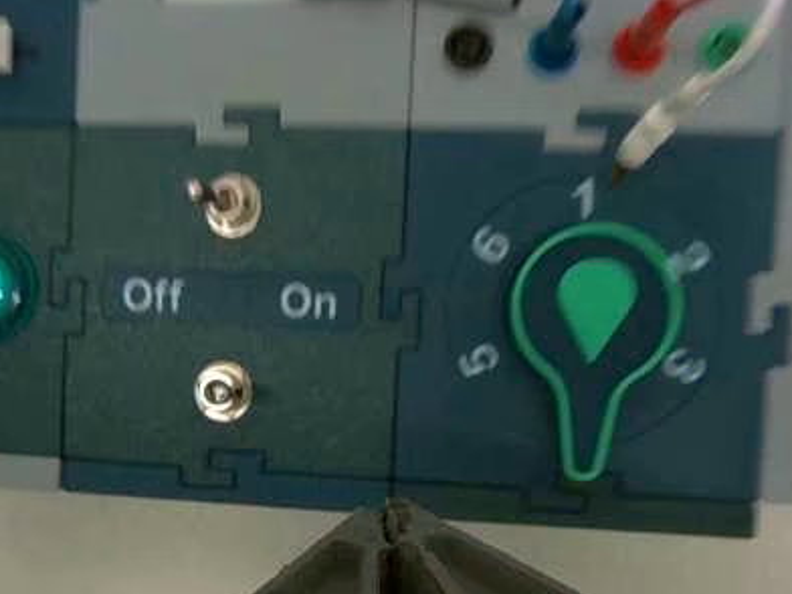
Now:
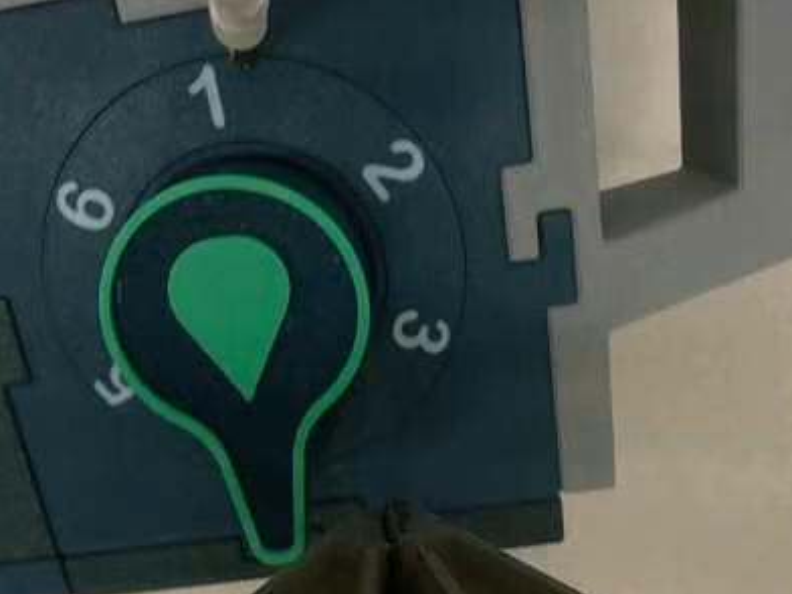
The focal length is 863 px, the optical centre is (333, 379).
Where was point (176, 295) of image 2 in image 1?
[564, 289]
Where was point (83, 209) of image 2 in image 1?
[489, 246]
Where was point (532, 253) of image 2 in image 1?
[760, 330]
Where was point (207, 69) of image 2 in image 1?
[588, 182]
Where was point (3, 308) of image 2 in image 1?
[415, 298]
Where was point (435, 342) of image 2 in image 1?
[692, 374]
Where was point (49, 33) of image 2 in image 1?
[499, 147]
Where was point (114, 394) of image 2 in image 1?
[471, 368]
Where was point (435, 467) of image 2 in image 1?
[673, 464]
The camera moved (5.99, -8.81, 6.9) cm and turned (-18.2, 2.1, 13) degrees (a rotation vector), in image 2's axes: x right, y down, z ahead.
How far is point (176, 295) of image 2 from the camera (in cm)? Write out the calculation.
Same point in image 1: (564, 289)
Lens distortion: small
With the camera's turn undone = (564, 289) rotated by (18.2, -2.1, -13) degrees = (490, -56)
Parallax in y = -56 - 295 = -351 px
Pixels from centre = -56 - 379 = -435 px
Depth = (focal length * move down - pixels from centre * move ahead) / parallax = (863 * (-8.81) - (-435) * 6.9) / (-351) = (-7603.03 - (-3001.5)) / (-351) = -4601.53 / (-351) = 13.1 cm
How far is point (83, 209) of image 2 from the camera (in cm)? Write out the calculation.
Same point in image 1: (489, 246)
Lens distortion: small
With the camera's turn undone = (489, 246) rotated by (18.2, -2.1, -13) degrees = (402, -89)
Parallax in x = 402 - 83 = 319 px
Pixels from centre = 402 - 333 = 69 px
Depth = (focal length * move right - pixels from centre * move ahead) / parallax = (863 * 5.99 - 69 * 6.9) / 319 = (5169.37 - 476.1) / 319 = 4693.27 / 319 = 14.7 cm
